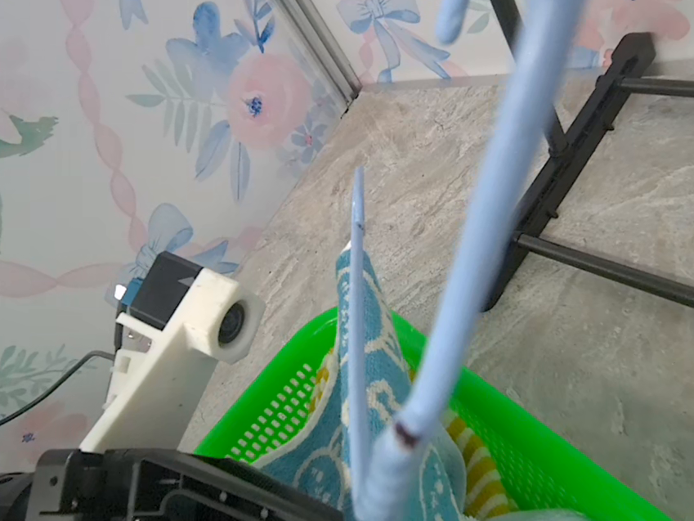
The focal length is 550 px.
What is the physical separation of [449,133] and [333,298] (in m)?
0.24

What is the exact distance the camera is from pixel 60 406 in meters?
0.69

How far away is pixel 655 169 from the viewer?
45.7cm

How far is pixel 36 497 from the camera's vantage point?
0.600 feet

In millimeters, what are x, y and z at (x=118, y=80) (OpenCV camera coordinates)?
(-267, -197, 682)

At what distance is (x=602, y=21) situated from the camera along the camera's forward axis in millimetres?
556

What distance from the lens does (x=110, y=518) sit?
0.19 m

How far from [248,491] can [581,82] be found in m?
0.55

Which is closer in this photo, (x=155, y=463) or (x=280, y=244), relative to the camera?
(x=155, y=463)

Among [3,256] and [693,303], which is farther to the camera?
[3,256]

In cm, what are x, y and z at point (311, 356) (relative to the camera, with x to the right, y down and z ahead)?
(-2.7, 7.1, 43.4)

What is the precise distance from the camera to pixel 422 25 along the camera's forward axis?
70.9cm

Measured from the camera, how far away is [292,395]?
0.43m

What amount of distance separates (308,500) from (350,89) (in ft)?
2.50

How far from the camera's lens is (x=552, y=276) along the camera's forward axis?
1.483 feet

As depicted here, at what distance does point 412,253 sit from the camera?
570mm

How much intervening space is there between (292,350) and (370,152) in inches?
14.43

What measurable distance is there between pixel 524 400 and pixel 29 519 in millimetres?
321

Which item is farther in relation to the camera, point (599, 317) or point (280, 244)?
point (280, 244)

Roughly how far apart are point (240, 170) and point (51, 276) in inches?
10.66

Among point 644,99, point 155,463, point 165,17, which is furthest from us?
point 165,17

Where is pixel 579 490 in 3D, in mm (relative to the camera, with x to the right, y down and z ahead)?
(115, 105, 258)

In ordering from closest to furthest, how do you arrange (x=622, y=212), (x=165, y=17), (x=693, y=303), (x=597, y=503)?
1. (x=597, y=503)
2. (x=693, y=303)
3. (x=622, y=212)
4. (x=165, y=17)
